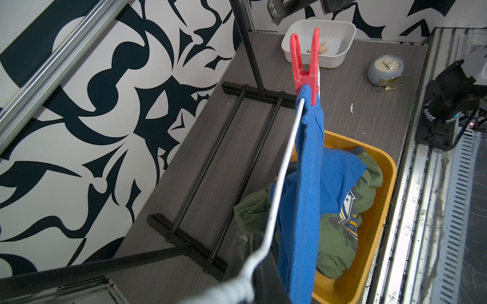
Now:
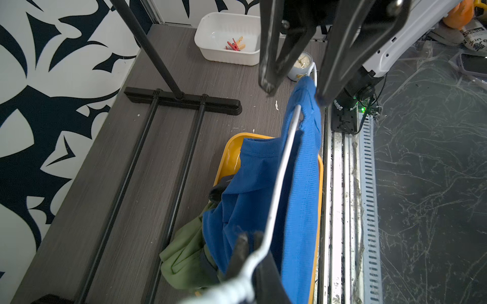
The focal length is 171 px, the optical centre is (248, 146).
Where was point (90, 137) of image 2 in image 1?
[194, 115]
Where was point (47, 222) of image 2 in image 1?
[164, 168]
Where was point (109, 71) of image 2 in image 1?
[214, 68]
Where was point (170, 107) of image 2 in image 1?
[252, 99]
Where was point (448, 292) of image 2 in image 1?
out of view
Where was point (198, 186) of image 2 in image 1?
[266, 167]
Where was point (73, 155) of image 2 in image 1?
[183, 126]
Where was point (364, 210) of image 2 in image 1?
[445, 235]
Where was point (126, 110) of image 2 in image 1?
[220, 99]
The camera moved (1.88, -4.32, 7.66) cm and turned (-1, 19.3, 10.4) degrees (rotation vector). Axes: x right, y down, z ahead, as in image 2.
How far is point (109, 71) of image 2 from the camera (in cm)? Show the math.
Same point in image 1: (214, 68)
Lens distortion: small, but non-square pixels can throw off triangulation
Depth ≈ 57.6 cm
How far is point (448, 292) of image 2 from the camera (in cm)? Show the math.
Same point in image 1: out of view, so can't triangulate
Depth ≈ 36.8 cm
